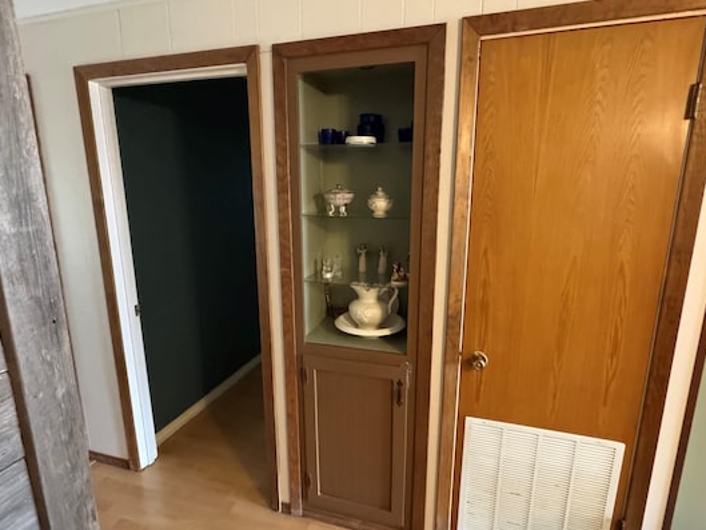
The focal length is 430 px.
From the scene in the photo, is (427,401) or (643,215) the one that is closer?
(643,215)

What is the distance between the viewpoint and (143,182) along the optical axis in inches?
91.2

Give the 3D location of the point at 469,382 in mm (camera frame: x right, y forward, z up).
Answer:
(446, 1640, -454)

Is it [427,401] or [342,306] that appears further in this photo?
[342,306]

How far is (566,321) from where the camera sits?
58.7 inches

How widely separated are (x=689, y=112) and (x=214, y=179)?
8.44 ft

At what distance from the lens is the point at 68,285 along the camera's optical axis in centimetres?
216

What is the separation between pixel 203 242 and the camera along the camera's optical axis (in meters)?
2.89

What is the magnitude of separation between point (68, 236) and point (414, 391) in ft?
5.99

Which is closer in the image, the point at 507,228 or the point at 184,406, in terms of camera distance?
the point at 507,228

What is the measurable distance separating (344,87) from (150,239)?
1.38 m

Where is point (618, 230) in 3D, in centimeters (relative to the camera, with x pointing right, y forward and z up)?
(86, 139, 11)

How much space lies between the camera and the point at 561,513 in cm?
164

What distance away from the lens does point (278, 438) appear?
6.37ft

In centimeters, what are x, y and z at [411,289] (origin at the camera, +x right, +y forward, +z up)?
(22, 162, -9)

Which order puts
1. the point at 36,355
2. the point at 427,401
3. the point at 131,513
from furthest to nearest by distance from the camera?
the point at 131,513, the point at 427,401, the point at 36,355

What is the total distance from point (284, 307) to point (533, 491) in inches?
47.9

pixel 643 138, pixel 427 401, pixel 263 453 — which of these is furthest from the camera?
pixel 263 453

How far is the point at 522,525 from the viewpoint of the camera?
66.9 inches

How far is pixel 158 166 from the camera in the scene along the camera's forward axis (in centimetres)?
242

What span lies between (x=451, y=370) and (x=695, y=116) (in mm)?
1102

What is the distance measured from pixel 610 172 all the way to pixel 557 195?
163 millimetres

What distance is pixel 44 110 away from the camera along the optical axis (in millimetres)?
1977
